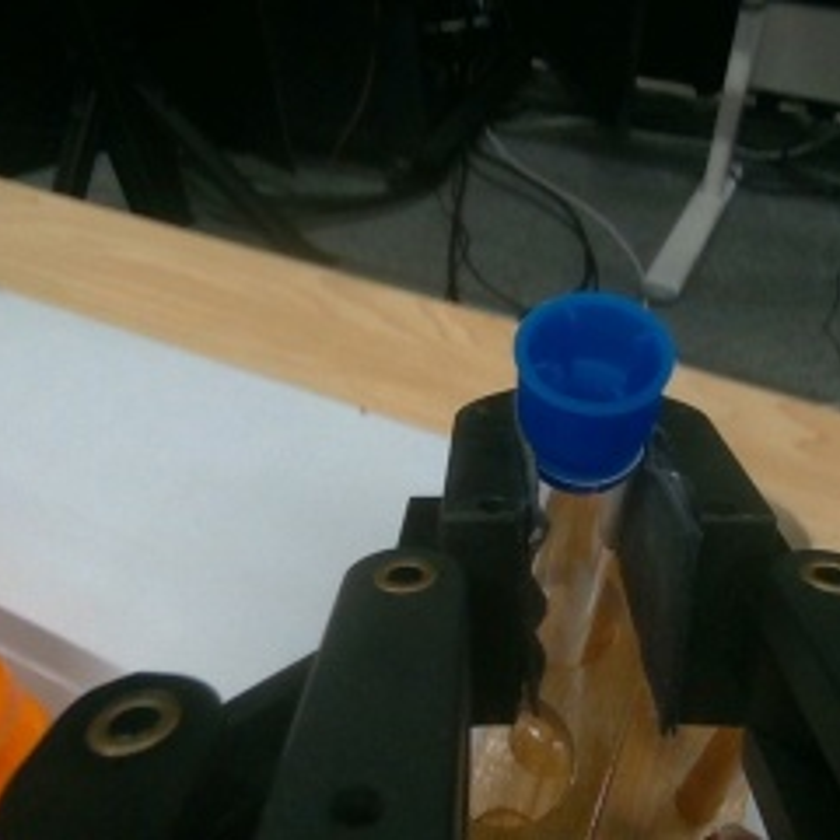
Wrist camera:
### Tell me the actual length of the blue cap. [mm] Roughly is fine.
19 millimetres

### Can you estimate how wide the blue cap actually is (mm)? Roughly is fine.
12 millimetres

